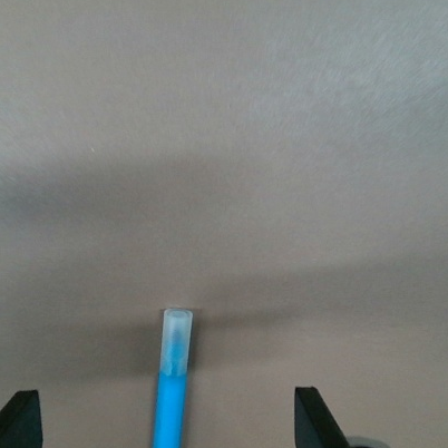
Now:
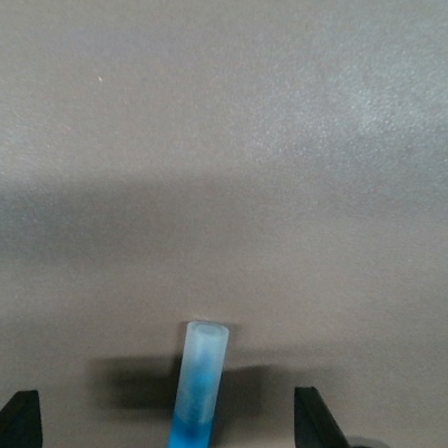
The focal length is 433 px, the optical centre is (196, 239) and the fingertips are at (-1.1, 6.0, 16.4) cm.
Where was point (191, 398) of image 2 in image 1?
[169, 361]
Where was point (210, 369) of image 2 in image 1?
[181, 340]
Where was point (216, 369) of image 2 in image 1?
[186, 340]
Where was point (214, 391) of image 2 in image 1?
[185, 355]
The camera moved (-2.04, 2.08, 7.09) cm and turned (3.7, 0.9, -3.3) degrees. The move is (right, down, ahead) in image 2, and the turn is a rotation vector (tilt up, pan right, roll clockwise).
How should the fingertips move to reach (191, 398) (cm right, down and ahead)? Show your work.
In image 1: (169, 361)
Lens distortion: small
With the camera's turn undone = (169, 361) rotated by (-3.7, -0.9, 3.3) degrees = (154, 390)
Parallax in x = 154 - 191 = -37 px
Pixels from centre = 154 - 196 = -42 px
Depth = (focal length · move right - pixels from centre · move ahead) / parallax = (433 · (-2.04) - (-42) · 7.09) / (-37) = (-883.32 - (-297.78)) / (-37) = -585.54 / (-37) = 15.8 cm
Right of the camera = (x - centre x) · depth / focal length = (191 - 196) · 15.8 / 433 = -0.2 cm
Down from the camera = (y - centre y) · depth / focal length = (398 - 239) · 15.8 / 433 = 5.8 cm
Offset = (right, down, depth) - fingertips = (-0.2, 5.8, 15.8) - (-1.1, 6.0, 16.4) = (0.9, -0.2, -0.6) cm
Between the fingers? yes
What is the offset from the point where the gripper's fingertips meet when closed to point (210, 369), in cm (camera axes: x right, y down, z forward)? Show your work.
In image 1: (181, 340)
Lens distortion: small
With the camera's turn undone = (181, 340) rotated by (-3.7, -0.9, 3.3) degrees = (167, 369)
Parallax in x = 167 - 210 = -43 px
Pixels from centre = 167 - 196 = -29 px
Depth = (focal length · move right - pixels from centre · move ahead) / parallax = (433 · (-2.04) - (-29) · 7.09) / (-43) = (-883.32 - (-205.61)) / (-43) = -677.71 / (-43) = 15.8 cm
Right of the camera = (x - centre x) · depth / focal length = (210 - 196) · 15.8 / 433 = 0.5 cm
Down from the camera = (y - centre y) · depth / focal length = (369 - 239) · 15.8 / 433 = 4.7 cm
Offset = (right, down, depth) - fingertips = (0.5, 4.7, 15.8) - (-1.1, 6.0, 16.4) = (1.6, -1.3, -0.6) cm
Between the fingers? maybe
